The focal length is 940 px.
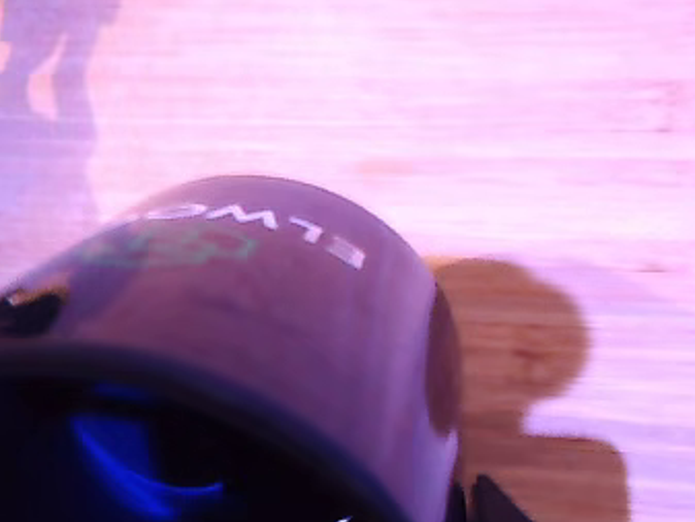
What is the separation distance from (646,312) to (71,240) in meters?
0.145

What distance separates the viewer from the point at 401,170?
0.235 m

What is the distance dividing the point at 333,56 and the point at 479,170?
2.02 inches

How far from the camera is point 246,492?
0.176 metres

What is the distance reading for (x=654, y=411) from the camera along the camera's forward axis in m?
0.202

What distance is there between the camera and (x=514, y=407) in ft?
0.685

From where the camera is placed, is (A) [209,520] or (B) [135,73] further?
(B) [135,73]

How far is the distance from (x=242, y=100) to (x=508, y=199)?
0.248 ft

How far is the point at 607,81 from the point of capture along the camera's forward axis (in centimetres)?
23.0

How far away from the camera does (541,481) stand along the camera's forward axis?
20.2 cm

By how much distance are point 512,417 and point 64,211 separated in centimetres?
12.7

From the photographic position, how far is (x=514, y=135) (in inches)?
9.10

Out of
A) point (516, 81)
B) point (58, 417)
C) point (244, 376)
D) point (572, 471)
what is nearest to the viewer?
point (244, 376)

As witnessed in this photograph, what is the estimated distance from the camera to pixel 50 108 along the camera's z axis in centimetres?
26.1

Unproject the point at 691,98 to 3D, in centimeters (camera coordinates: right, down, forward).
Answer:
(8.3, -4.0, 22.4)

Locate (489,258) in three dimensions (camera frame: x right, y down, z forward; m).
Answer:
(0.034, -0.001, 0.222)

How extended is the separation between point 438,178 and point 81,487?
110mm

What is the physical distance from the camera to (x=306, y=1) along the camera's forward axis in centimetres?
25.7

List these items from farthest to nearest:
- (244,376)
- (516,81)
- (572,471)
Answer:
(516,81) → (572,471) → (244,376)

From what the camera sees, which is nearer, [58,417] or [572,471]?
[58,417]

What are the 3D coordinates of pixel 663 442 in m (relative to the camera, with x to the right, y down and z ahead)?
(0.069, 0.040, 0.199)

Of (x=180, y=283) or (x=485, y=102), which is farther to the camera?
(x=485, y=102)

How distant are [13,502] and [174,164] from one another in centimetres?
10.9
